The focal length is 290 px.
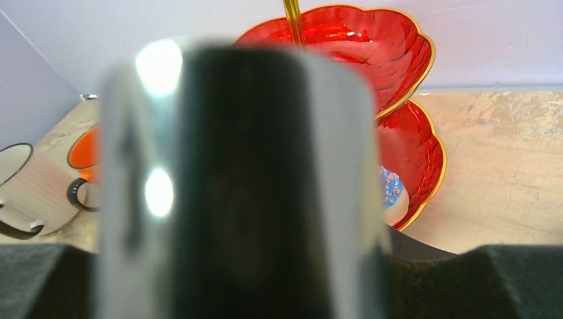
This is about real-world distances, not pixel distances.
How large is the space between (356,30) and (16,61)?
685 mm

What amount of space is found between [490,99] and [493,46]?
0.219 feet

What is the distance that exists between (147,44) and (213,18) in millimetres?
156

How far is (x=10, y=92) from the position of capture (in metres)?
0.562

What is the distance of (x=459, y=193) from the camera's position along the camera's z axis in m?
0.281

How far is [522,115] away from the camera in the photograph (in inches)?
12.60

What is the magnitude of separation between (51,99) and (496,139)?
82.1 centimetres

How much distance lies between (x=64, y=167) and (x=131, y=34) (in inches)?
10.02

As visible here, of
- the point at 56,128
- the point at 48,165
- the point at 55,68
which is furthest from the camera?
the point at 55,68

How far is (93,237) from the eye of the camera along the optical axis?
36.3 cm

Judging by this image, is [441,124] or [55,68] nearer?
[441,124]

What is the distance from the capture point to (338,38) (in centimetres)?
26.4

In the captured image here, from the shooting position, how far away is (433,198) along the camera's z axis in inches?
11.18

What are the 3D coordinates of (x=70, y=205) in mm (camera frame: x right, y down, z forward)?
(-291, 55, 382)

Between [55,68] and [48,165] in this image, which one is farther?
[55,68]

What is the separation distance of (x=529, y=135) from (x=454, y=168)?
3.51 inches

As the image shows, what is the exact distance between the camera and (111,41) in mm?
523

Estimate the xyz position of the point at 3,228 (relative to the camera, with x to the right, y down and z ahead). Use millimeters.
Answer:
(-310, 70, 313)

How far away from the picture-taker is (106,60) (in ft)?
1.849

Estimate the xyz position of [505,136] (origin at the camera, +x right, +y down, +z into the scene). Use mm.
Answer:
(236, -30, 308)

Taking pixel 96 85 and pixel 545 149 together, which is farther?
pixel 96 85

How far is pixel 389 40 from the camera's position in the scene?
0.236 m

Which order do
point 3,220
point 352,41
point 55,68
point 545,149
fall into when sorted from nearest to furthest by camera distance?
1. point 352,41
2. point 545,149
3. point 3,220
4. point 55,68
